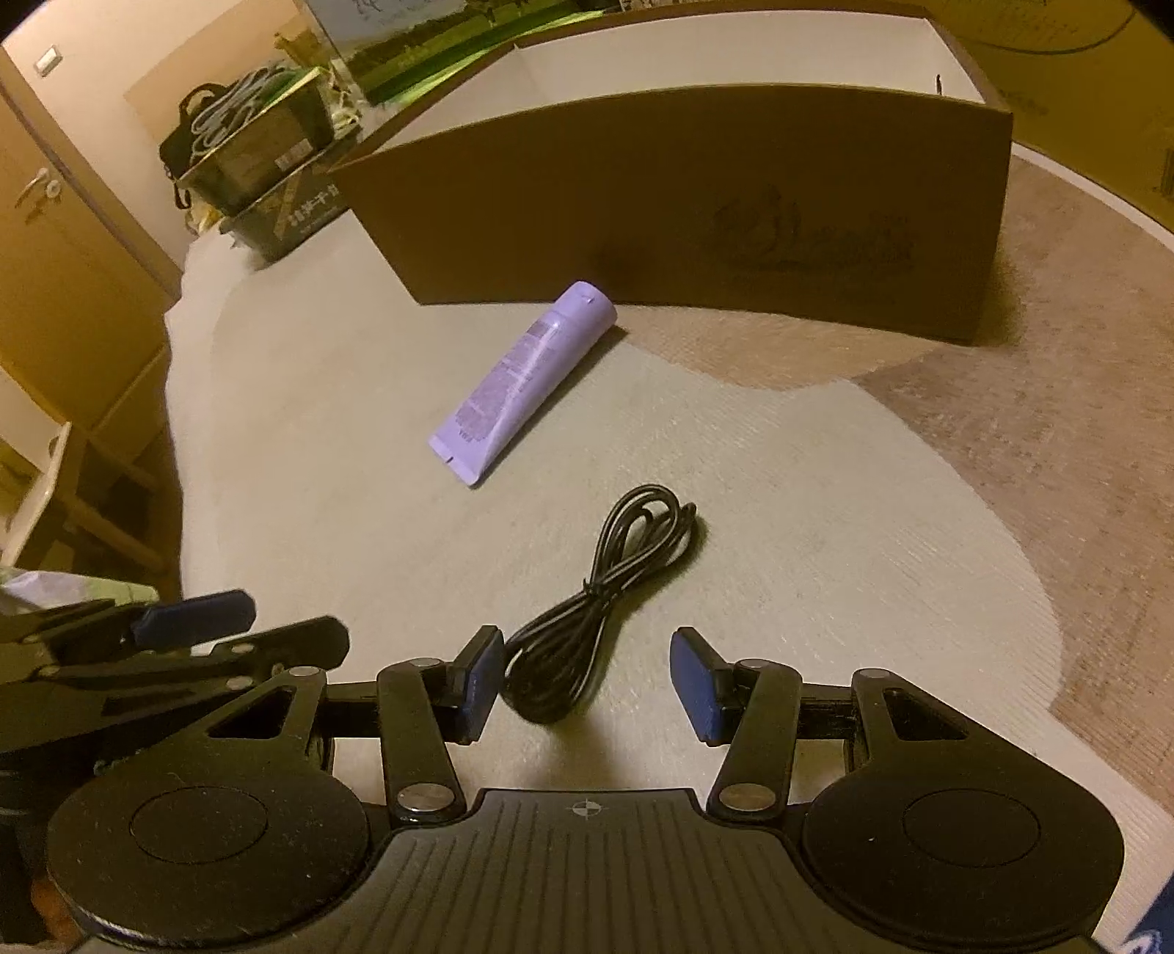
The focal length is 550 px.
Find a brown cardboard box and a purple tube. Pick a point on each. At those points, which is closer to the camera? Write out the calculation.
Brown cardboard box: pixel (697, 221), depth ≈ 21.2 cm
Purple tube: pixel (522, 382), depth ≈ 24.9 cm
Comparison: 21.2 < 24.9
Closer to the camera: brown cardboard box
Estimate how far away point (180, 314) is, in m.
0.60
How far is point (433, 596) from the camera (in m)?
0.23
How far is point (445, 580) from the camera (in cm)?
22.9
